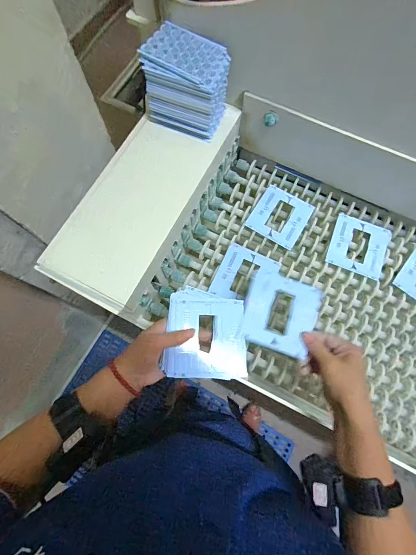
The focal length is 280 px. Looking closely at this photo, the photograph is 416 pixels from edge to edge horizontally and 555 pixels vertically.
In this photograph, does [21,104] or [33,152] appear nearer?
[21,104]

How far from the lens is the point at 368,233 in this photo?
0.547 metres

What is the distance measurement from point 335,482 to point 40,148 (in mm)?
803

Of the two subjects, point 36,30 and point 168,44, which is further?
point 36,30

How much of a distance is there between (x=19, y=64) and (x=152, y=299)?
493 millimetres

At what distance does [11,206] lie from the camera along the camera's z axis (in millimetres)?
632

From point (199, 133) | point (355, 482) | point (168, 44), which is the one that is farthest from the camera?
point (199, 133)

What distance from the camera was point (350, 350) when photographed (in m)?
0.384

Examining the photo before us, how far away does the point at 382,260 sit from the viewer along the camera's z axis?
53.2 centimetres

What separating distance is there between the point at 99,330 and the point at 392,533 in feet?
4.685

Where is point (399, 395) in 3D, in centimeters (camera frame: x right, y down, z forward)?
(32.3, 19.9, 47.9)

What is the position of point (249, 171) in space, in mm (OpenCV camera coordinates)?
(87, -223, 602)

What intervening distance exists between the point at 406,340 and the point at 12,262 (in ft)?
2.909

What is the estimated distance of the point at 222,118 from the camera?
503mm

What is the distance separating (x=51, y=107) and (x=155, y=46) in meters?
0.325

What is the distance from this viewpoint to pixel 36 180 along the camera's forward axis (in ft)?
2.153

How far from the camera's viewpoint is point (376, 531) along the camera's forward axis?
33.1cm

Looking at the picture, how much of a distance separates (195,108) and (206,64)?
5.7 centimetres

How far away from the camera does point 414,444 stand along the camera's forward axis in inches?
17.88

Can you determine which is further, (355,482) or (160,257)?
(160,257)

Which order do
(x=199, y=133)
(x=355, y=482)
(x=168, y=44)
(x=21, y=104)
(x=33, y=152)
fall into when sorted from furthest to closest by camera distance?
(x=33, y=152)
(x=21, y=104)
(x=199, y=133)
(x=168, y=44)
(x=355, y=482)

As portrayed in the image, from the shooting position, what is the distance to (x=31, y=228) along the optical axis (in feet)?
2.266

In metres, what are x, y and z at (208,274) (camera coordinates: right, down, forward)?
(0.001, -0.007, 0.545)
